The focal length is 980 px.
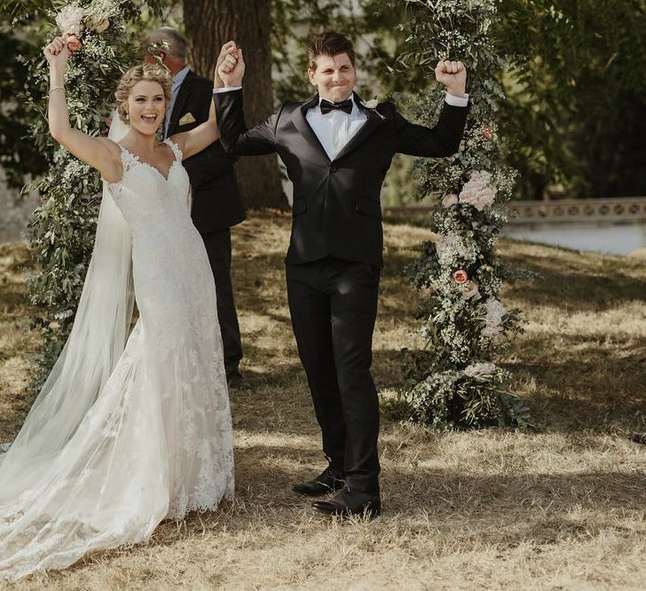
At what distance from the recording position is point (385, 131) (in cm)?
484

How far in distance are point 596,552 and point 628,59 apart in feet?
28.0

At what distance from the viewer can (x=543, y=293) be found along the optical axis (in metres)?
11.1

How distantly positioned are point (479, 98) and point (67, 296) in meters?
2.90

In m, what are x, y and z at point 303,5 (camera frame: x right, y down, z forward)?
(-0.28, -4.09, 13.89)

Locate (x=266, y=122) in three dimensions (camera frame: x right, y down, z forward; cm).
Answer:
(-29, -89, 506)

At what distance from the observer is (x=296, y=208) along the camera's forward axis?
4863mm

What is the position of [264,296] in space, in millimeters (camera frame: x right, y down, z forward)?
(-615, 14, 10398)

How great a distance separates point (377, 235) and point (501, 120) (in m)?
10.1

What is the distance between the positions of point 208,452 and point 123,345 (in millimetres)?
787

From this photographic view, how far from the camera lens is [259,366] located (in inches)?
332

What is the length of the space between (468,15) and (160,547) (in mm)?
3525

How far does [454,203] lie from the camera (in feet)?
20.4

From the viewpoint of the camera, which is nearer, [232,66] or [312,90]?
[232,66]

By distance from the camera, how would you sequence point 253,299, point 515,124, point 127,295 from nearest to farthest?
point 127,295
point 253,299
point 515,124

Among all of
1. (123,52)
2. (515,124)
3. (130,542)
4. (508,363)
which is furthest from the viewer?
(515,124)

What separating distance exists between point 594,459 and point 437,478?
1.00 m

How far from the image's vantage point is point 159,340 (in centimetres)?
478

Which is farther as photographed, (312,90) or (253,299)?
(312,90)

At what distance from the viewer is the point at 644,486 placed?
5.25 meters

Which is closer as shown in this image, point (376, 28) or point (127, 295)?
point (127, 295)

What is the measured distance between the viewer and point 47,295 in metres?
6.46

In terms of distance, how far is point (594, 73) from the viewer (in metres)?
14.6
